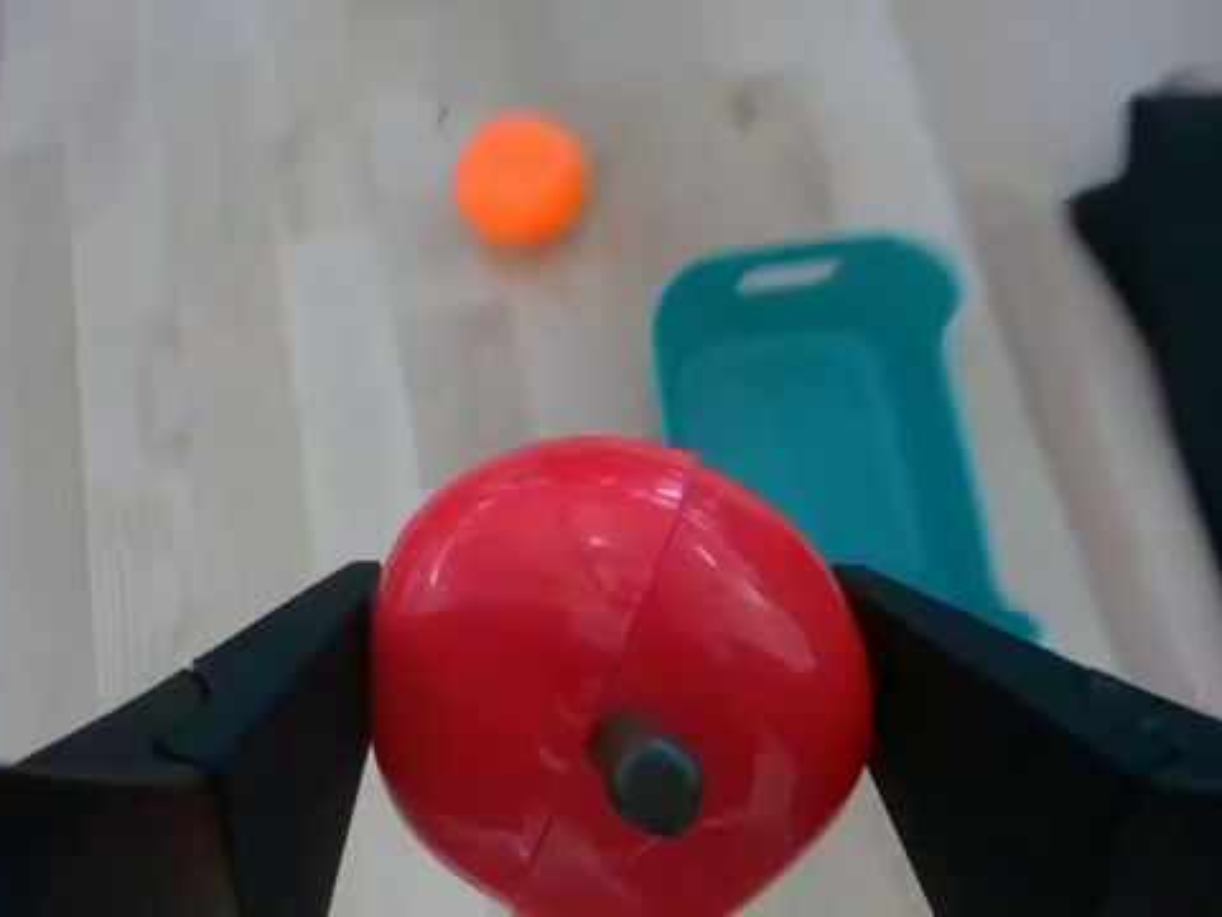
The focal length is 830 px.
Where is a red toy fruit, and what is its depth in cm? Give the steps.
Position in the image: (622, 671)
Opposite edges: (375, 677), (866, 677)
Size in the image = 866 − 375 = 491 px
Real size ≈ 5.1 cm
Distance from the camera = focal length × real size ÷ size in the image = 830 × 5.1 ÷ 491 = 8.6 cm
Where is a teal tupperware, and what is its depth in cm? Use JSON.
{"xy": [798, 327], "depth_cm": 31.2}
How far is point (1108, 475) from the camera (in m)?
0.30
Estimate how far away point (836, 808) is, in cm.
8.3
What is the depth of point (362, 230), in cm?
34.2
